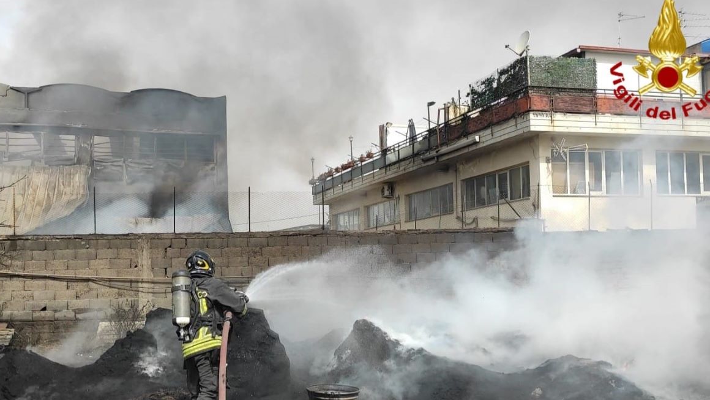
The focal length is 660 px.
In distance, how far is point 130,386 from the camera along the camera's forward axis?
28.6 feet

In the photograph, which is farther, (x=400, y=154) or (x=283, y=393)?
(x=400, y=154)

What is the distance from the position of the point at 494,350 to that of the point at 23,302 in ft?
26.6

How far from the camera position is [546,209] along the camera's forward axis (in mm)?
18356

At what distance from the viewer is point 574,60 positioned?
751 inches

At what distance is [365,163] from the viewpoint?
1100 inches

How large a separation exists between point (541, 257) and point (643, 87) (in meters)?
9.59

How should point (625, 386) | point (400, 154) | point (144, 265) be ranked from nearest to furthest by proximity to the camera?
1. point (625, 386)
2. point (144, 265)
3. point (400, 154)

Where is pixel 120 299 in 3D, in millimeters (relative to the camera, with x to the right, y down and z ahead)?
(-4202, 1787, 11917)

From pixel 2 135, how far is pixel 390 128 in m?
17.6

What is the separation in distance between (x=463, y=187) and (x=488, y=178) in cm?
137

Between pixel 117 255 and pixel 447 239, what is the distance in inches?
249

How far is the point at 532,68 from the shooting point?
18.6 meters

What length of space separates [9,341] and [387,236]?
272 inches

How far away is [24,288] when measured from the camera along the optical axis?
11.7m

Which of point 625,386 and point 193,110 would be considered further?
point 193,110

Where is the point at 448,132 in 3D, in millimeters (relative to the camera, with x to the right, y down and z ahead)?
(3185, -2302, 22334)

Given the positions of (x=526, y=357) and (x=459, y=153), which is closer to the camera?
(x=526, y=357)

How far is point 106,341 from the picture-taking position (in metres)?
11.6

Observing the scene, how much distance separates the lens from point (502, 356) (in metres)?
10.2

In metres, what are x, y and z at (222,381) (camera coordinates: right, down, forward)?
(-1.30, 1.78, 6.51)

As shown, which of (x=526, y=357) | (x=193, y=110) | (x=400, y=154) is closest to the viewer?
(x=526, y=357)

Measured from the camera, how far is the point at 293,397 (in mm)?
8455
